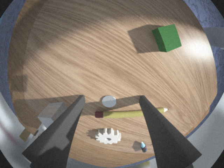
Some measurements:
Q: Depth estimate for the pen at [124, 113], please. Report lengths in metres. A rough figure will do. Digits only.
A: 0.12
Q: Tell me whether the gear at [108, 135] is closer to the camera than the block at [51, 113].
A: no
Q: which is nearer, the spot at [67, 104] or the marker at [143, 147]
A: spot at [67, 104]
Q: Which of the coin at [109, 101] and the spot at [142, 42] is at the front, depth-wise?
A: spot at [142, 42]
Q: Using depth, how far is the spot at [67, 104] from the pen at [124, 113]? Report lengths in metres. A rough figure will do. Digits only.
A: 0.10
Q: In three-dimensional space, how far apart are the marker at [143, 147] and the gear at [108, 135]? Report lengths in metres. A rough figure will do. Digits only.
A: 0.13
Q: Who's closer to the camera, the spot at [95, 88] or the spot at [103, 157]?
A: spot at [95, 88]
Q: Could you figure out which of the spot at [93, 158] and the spot at [68, 22] is farther away?
A: spot at [93, 158]
